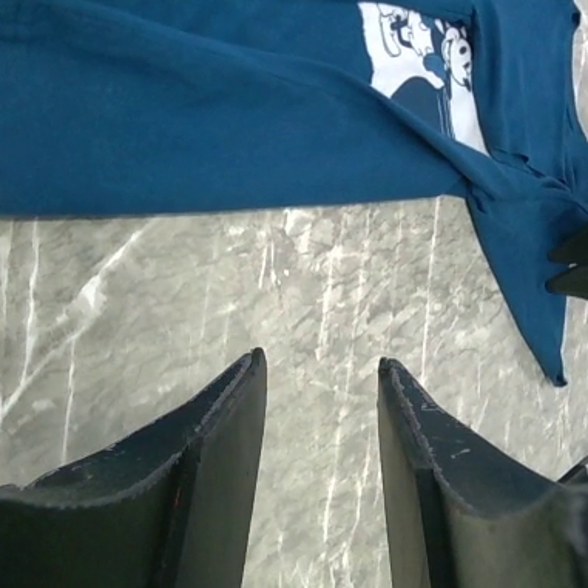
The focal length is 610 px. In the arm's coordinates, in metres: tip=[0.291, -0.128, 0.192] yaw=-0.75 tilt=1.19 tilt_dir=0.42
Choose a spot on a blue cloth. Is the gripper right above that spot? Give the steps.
Blue cloth: pixel (159, 68)
Where the gripper would land: (61, 371)
Offset right in the image ≈ 0.028 m
Offset up in the image ≈ 0.153 m
Image right, in the arm's axes = (cos(yaw), sin(yaw)) = (cos(-0.75), sin(-0.75)) = (0.732, -0.682)
Image up, in the arm's axes = (-sin(yaw), cos(yaw)) = (0.682, 0.732)
Move = offset right × image right + offset up × image up = 0.028 × (0.732, -0.682) + 0.153 × (0.682, 0.732) = (0.125, 0.093) m
New position = tip + move = (0.291, -0.128) + (0.125, 0.093) = (0.416, -0.035) m
Distance to move = √(0.125² + 0.093²) = 0.156 m
Lined up (within 0.02 m)? 0.156 ≥ 0.02, so no
